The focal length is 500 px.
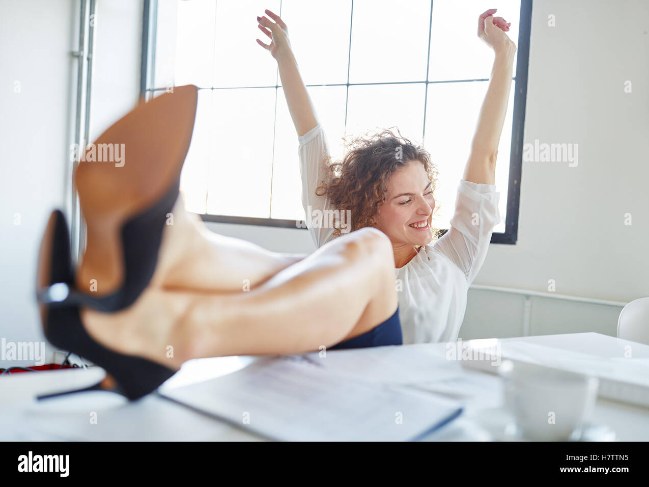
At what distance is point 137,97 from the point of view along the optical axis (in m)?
3.31

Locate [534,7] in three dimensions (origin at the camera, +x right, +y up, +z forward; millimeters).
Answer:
(871, 979, 2092)

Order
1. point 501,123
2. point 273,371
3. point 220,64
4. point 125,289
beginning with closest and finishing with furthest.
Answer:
point 125,289 → point 273,371 → point 501,123 → point 220,64

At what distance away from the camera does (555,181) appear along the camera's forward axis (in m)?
2.04

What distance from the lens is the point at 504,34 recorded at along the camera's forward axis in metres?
1.28

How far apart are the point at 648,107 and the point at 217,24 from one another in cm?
235

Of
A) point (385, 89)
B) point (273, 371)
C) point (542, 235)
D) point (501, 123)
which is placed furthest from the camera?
point (385, 89)

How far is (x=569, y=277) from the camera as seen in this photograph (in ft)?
6.62

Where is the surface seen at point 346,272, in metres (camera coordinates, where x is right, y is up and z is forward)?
(0.02, -0.03, 0.55)

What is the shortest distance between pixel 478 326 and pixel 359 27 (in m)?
1.60

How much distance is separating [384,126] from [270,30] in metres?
1.16

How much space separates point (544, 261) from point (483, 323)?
0.37 meters

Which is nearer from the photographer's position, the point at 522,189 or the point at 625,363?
the point at 625,363

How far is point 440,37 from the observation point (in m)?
2.37

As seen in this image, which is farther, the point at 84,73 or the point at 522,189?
the point at 84,73

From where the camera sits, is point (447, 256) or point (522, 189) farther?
point (522, 189)

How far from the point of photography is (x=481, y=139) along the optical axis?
4.19 ft

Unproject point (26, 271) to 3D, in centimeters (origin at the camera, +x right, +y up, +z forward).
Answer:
(-161, -15, 271)

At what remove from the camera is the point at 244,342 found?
50 centimetres

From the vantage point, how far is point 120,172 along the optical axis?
0.45m

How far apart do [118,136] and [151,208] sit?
0.30 ft

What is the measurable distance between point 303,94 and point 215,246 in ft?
3.46

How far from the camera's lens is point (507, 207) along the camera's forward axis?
7.13 ft
